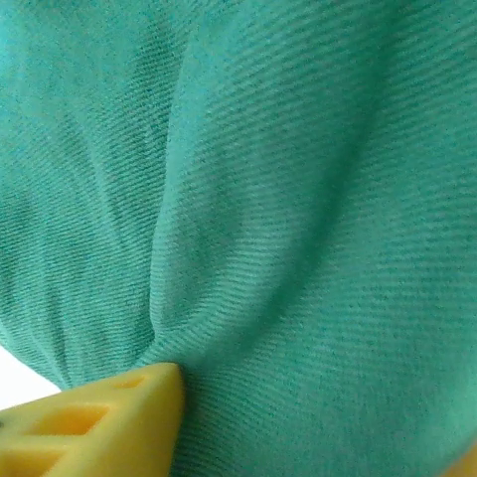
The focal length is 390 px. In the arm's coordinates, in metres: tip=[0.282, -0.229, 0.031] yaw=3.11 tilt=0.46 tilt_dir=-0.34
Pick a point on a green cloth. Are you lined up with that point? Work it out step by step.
Green cloth: pixel (237, 133)
Going straight down, the gripper lands at: (298, 384)
Offset right in the picture ~ -0.008 m
Offset up in the picture ~ 0.059 m
Picture right, in the arm's axes = (cos(yaw), sin(yaw)) = (cos(3.11), sin(3.11)) = (-1.000, 0.032)
Picture up, in the arm's axes = (-sin(yaw), cos(yaw)) = (-0.032, -1.000)
Move = offset right * picture right + offset up * picture up = -0.008 * (-1.000, 0.032) + 0.059 * (-0.032, -1.000) = (0.006, -0.059) m
New position = tip + move = (0.282, -0.229) + (0.006, -0.059) = (0.288, -0.288) m
Distance to move = sqrt(0.006**2 + (-0.059)**2) = 0.059 m
Lined up (within 0.02 m)? 0.059 >= 0.02, so no
